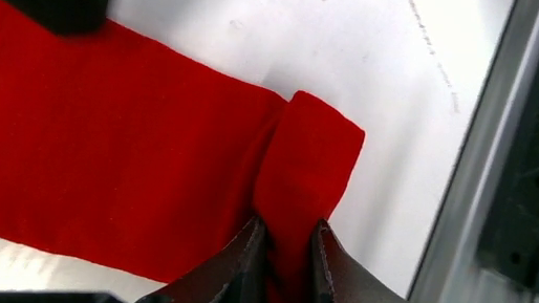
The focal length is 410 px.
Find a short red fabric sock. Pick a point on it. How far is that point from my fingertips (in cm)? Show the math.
Where the fingertips would meet: pixel (291, 226), depth ≈ 14.9 cm
Short red fabric sock: pixel (124, 154), depth ≈ 13.9 cm
Forward = object depth - fingertip depth = 13.9 - 14.9 = -1.0 cm
Right of the fingertips ≈ -5.6 cm
Down from the fingertips ≈ -2.6 cm
Straight-line distance = √(forward² + right² + down²) = √((-1.0)² + (-5.6)² + (-2.6)²) = 6.3 cm
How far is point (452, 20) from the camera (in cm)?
20.1
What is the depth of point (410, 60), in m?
0.191
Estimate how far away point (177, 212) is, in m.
0.142
